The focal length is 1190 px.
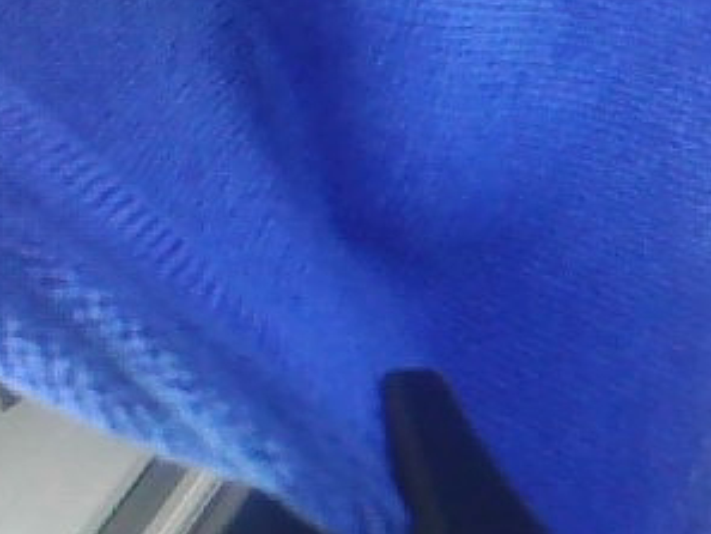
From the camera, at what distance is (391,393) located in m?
0.114

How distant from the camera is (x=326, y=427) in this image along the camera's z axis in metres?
0.104

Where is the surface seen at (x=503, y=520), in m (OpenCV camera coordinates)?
(0.011, 0.019, 0.091)

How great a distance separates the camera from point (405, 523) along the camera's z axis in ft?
0.302

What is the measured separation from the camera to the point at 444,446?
102 millimetres

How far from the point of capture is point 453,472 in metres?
0.098

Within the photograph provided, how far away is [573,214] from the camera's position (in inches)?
5.06

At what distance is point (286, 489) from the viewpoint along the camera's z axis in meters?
0.094

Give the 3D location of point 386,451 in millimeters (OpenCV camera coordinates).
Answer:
(3, 15, 103)

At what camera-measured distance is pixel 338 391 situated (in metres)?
0.111

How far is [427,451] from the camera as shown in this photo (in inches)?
3.99
